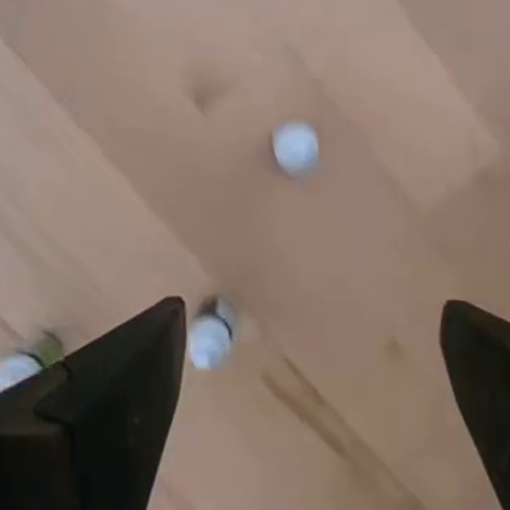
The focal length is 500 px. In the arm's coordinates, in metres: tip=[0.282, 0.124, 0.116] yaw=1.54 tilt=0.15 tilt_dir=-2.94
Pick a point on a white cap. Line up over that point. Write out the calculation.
White cap: pixel (210, 339)
Where the gripper would land: (308, 215)
Error right in the picture: about -0.040 m
Error up in the picture: about -0.044 m
Picture right, in the arm's axes = (cos(yaw), sin(yaw)) = (cos(1.54), sin(1.54)) = (0.031, 1.000)
Picture up, in the arm's axes = (-sin(yaw), cos(yaw)) = (-1.000, 0.031)
Move = error right * picture right + error up * picture up = -0.040 * (0.031, 1.000) + (-0.044) * (-1.000, 0.031) = (0.043, -0.041) m
Goal = tip + move = (0.282, 0.124) + (0.043, -0.041) = (0.325, 0.083) m
Distance to move = sqrt(0.043^2 + (-0.041)^2) = 0.059 m
Lined up to begin with (within 0.02 m)? 0.059 >= 0.02, so no
